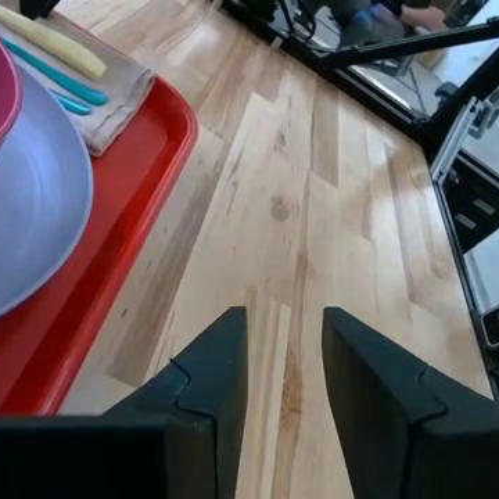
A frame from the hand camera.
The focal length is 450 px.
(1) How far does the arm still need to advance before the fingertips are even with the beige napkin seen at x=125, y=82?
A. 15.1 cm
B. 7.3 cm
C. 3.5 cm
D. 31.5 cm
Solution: D
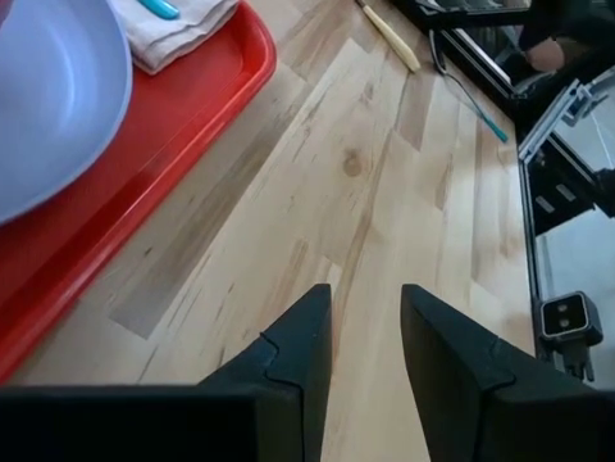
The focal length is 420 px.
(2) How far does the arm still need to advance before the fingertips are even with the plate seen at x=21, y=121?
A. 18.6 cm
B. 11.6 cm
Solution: B
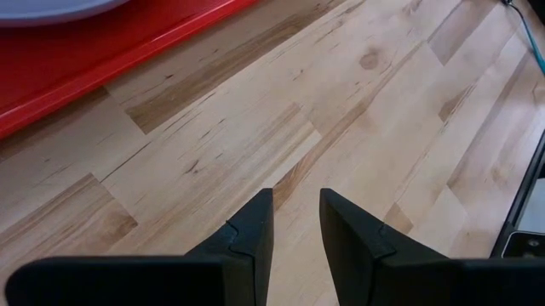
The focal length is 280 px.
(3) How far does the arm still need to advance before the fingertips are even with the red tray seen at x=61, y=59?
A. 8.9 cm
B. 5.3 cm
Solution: A
